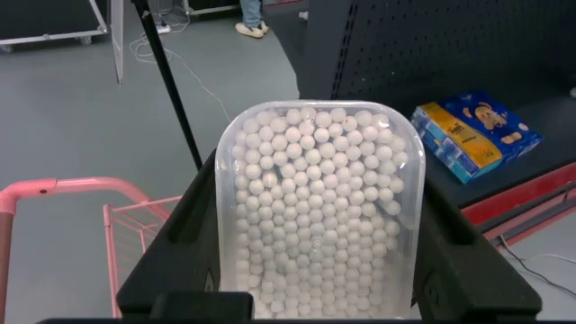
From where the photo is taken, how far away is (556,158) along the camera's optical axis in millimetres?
526

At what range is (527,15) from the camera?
642 mm

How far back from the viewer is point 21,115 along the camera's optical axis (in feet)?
5.839

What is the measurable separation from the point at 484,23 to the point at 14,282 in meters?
1.847

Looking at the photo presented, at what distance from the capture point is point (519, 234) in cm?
130.0

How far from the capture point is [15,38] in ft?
6.344

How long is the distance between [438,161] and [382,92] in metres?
0.192

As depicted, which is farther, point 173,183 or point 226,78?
point 226,78

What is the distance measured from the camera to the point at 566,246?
1.394 m

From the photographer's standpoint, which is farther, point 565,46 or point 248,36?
point 248,36

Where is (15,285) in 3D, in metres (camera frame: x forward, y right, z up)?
(1.216, -1.132, -0.511)

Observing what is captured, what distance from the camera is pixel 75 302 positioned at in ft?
3.960

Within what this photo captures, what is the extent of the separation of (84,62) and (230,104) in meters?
1.147

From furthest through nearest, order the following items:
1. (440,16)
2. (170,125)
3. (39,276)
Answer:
(170,125)
(39,276)
(440,16)

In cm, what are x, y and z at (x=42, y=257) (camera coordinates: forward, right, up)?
(128.7, -108.1, -41.7)

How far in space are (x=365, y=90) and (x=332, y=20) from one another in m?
0.167

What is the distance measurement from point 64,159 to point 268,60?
1.465 m

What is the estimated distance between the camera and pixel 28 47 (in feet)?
6.941

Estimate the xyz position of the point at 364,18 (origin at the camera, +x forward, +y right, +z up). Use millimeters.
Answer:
(475, 129, 238)

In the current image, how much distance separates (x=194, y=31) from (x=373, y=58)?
7.156 ft

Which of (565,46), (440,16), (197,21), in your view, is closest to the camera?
(440,16)

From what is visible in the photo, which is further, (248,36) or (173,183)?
(248,36)

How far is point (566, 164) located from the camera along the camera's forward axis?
520 mm
